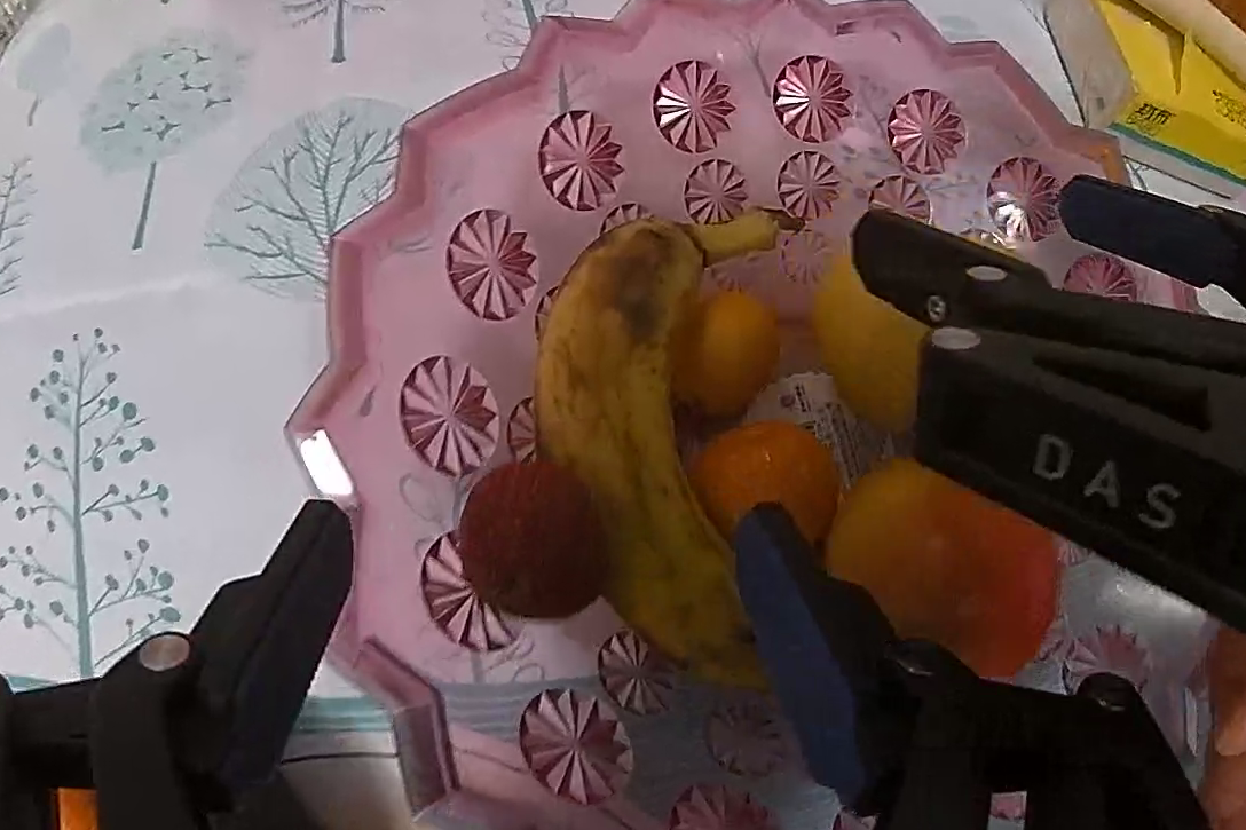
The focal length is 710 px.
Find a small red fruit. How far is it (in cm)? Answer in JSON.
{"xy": [529, 532], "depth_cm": 13.5}
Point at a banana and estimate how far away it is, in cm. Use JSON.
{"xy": [606, 347], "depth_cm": 16.7}
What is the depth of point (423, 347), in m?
0.166
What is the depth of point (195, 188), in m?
0.250
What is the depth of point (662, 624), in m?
0.149
